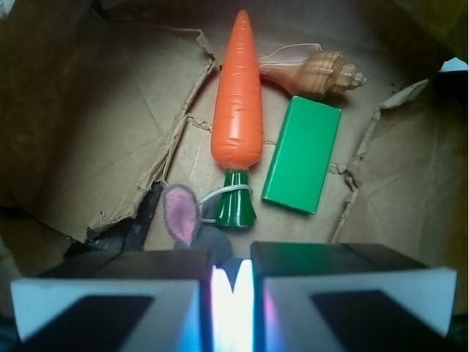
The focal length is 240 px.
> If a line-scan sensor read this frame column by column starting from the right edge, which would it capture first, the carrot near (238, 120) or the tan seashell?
The tan seashell.
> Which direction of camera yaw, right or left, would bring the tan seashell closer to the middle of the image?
Right.
